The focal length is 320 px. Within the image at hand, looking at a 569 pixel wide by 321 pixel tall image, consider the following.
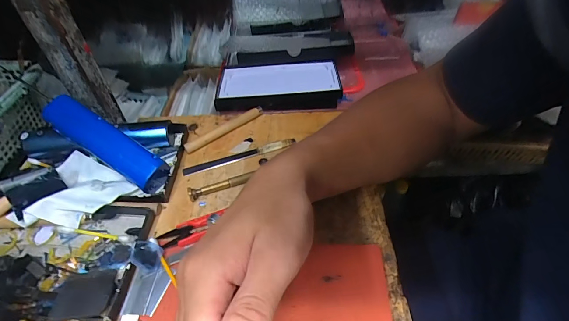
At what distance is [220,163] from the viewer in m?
0.348

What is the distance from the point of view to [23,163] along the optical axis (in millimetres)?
338

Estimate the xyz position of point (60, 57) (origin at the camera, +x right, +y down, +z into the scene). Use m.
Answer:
(-0.217, -0.100, 0.310)

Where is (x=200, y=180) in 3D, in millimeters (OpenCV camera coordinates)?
(-89, 21, 338)

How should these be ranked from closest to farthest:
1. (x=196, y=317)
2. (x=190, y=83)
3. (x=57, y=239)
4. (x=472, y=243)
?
1. (x=196, y=317)
2. (x=57, y=239)
3. (x=472, y=243)
4. (x=190, y=83)

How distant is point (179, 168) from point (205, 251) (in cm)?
18.6

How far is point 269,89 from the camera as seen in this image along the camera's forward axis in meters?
0.483

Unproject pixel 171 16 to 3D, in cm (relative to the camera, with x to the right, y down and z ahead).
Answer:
(-25.9, -33.1, 73.4)

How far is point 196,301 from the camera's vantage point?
16.5 cm

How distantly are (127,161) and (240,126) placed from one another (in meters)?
0.132

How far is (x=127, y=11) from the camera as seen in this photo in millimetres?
741

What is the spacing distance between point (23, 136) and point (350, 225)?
349 mm

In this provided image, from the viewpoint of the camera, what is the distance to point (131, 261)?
10.29 inches

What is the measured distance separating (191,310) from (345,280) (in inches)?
5.28

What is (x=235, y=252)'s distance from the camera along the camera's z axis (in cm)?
17.5

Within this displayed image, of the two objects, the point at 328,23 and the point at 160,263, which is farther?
the point at 328,23

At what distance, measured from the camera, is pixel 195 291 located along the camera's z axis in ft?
0.546

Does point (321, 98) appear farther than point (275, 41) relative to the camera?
No

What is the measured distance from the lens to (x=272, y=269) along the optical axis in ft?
0.552

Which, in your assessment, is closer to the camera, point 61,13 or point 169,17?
point 61,13

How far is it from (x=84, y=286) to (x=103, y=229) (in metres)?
0.057

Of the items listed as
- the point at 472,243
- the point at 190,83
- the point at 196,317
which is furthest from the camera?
the point at 190,83

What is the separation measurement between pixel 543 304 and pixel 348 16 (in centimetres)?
46.8
